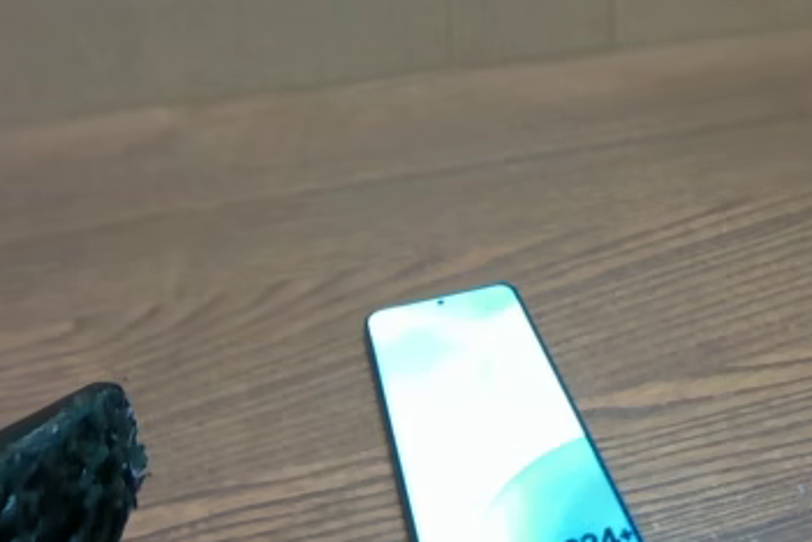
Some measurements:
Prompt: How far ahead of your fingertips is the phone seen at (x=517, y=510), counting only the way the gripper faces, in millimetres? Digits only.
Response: 114

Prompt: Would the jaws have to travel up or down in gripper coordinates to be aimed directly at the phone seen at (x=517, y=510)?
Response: down

